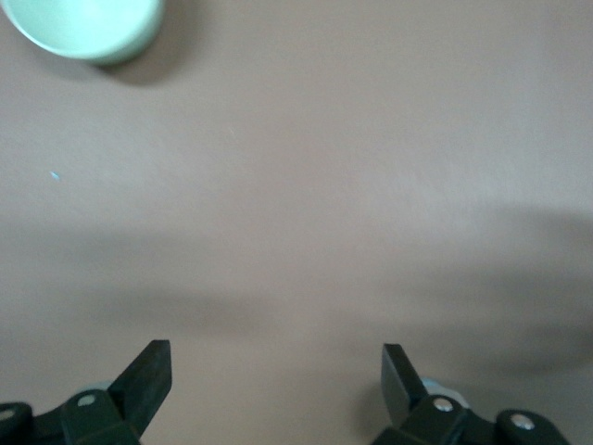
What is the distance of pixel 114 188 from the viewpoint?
1.180ft

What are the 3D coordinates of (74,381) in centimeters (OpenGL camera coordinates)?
(-23.2, -16.0, -36.8)

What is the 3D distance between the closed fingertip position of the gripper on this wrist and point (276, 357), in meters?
0.213

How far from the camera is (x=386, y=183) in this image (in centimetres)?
35.7

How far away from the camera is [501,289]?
14.13 inches

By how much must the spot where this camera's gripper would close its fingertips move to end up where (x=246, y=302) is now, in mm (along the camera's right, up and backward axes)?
(-44, -15, -198)

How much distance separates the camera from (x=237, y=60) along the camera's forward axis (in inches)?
13.89

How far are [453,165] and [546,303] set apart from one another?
0.168m

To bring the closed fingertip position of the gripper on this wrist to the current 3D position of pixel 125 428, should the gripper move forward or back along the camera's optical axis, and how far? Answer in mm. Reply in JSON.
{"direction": "back", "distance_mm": 78}

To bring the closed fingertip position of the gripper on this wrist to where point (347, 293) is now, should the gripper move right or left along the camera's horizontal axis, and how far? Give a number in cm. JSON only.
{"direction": "right", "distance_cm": 5.9}

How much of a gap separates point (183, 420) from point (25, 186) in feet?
0.945

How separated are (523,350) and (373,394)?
0.520 feet

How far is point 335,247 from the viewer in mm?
360

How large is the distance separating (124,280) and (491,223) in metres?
0.374

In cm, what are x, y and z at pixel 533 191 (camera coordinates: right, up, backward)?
(23.3, 3.5, -35.5)

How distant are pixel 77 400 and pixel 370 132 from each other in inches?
12.58

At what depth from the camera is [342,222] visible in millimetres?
359

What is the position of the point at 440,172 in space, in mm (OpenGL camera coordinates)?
(140, 53, -356)

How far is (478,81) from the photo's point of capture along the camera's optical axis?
0.352 m

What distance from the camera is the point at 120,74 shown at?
354mm

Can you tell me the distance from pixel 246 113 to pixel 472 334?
317 mm

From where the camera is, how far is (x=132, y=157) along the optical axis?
0.358 m
